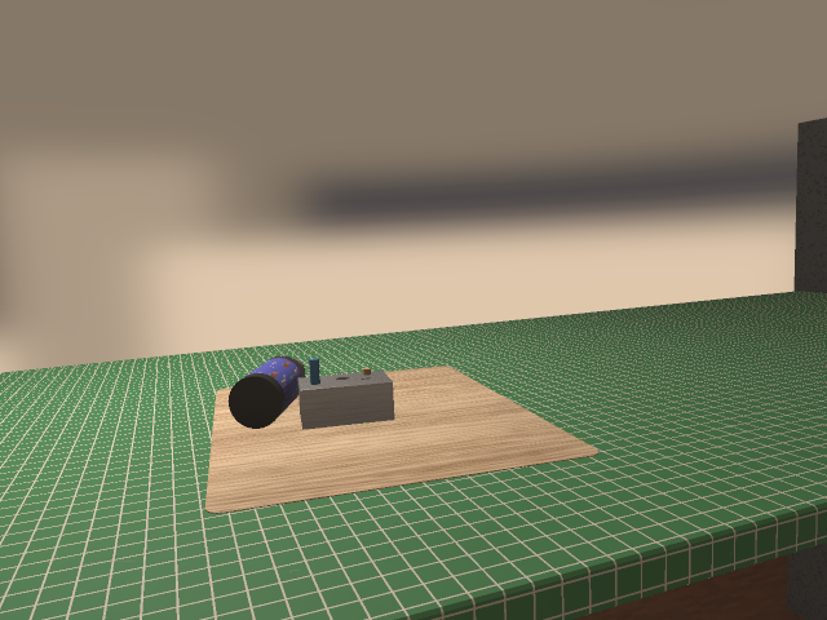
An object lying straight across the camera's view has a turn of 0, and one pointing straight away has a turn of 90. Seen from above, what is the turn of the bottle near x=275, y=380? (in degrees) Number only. 87
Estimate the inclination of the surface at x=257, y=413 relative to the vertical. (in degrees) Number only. 0
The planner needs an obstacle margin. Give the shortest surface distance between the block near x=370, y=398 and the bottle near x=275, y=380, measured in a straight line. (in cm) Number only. 0.6
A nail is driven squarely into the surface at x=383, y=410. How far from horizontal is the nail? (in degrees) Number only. 0
